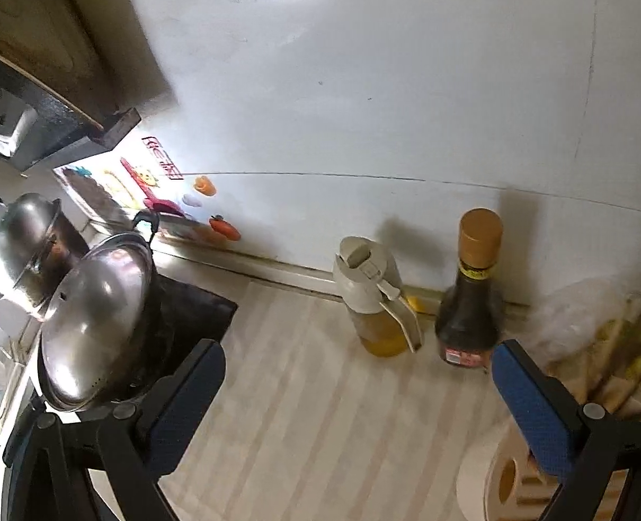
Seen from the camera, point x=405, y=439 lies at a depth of 34 centimeters.
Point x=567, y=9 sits 9 centimeters from the camera.
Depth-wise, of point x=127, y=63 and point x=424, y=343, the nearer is point x=127, y=63.
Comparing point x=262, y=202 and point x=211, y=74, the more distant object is point x=262, y=202.
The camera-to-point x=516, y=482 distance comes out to 13 centimeters.
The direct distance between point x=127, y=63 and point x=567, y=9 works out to 39 centimeters.
